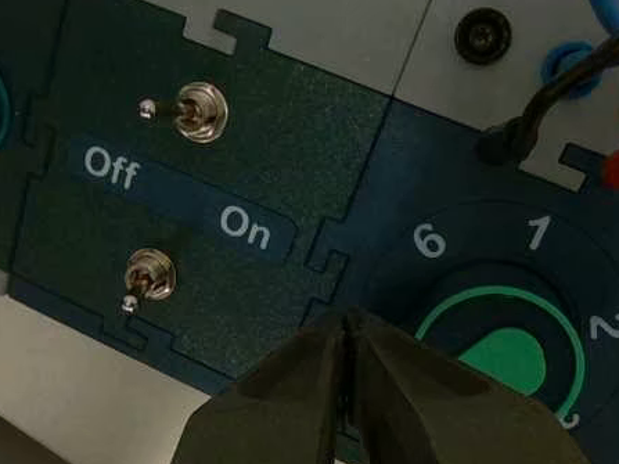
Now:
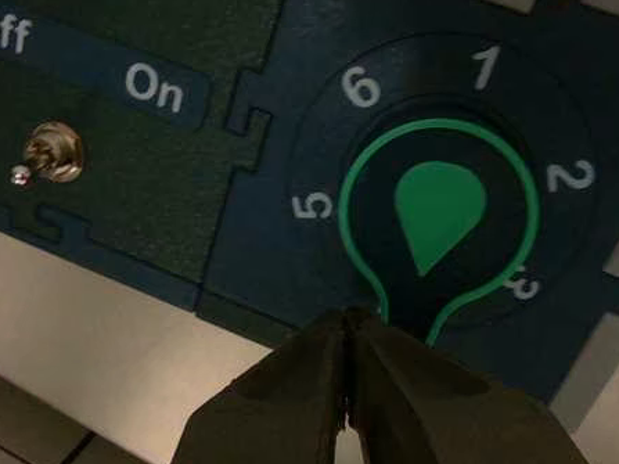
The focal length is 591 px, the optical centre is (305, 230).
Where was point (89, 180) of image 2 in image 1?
[178, 300]
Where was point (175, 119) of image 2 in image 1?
[262, 255]
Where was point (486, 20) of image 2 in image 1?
[541, 194]
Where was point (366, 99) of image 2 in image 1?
[433, 250]
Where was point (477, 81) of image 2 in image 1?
[531, 242]
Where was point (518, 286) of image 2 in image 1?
[561, 417]
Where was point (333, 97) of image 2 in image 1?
[404, 247]
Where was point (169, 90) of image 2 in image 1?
[259, 230]
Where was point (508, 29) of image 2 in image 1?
[559, 203]
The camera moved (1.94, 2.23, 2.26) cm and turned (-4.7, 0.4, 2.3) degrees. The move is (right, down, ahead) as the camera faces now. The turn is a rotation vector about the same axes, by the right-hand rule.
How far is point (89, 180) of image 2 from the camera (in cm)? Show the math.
In image 1: (178, 300)
Lens distortion: small
With the camera's turn undone = (178, 300) rotated by (4.7, -0.4, -2.3) degrees = (176, 256)
Parallax in x = 176 - 89 = 87 px
Pixels from centre = 176 - 305 = -129 px
Depth = (focal length * move right - pixels from centre * move ahead) / parallax = (591 * 1.94 - (-129) * 2.26) / 87 = (1146.54 - (-291.54)) / 87 = 1438.08 / 87 = 16.5 cm
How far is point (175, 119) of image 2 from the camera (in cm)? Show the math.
In image 1: (262, 255)
Lens distortion: small
With the camera's turn undone = (262, 255) rotated by (4.7, -0.4, -2.3) degrees = (258, 208)
Parallax in y = 208 - 119 = 89 px
Pixels from centre = 208 - 230 = -22 px
Depth = (focal length * move down - pixels from centre * move ahead) / parallax = (591 * 2.23 - (-22) * 2.26) / 89 = (1317.93 - (-49.72)) / 89 = 1367.65 / 89 = 15.4 cm
